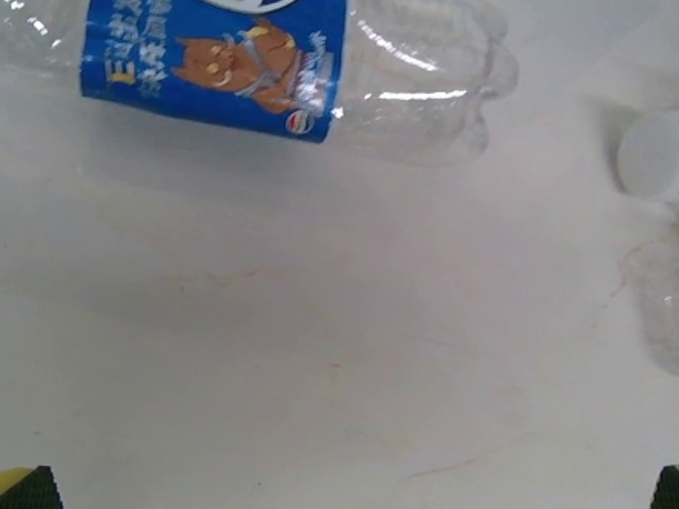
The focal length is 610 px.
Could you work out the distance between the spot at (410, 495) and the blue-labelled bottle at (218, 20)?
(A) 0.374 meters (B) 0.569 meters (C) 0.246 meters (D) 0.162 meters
D
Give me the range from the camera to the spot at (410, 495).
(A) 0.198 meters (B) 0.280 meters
A
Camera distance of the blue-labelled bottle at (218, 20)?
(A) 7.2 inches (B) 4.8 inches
A
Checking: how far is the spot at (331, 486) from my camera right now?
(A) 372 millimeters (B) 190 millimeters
B
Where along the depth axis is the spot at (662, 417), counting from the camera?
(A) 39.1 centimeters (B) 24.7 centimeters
B
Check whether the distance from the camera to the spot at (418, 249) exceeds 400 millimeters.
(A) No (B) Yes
A
